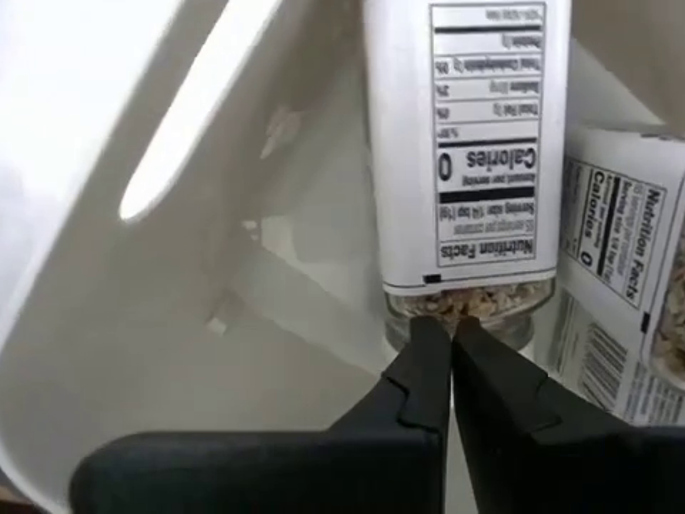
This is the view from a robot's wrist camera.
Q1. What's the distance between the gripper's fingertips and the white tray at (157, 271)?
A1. I'd put it at 103 mm.

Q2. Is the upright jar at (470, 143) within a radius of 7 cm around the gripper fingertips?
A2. Yes

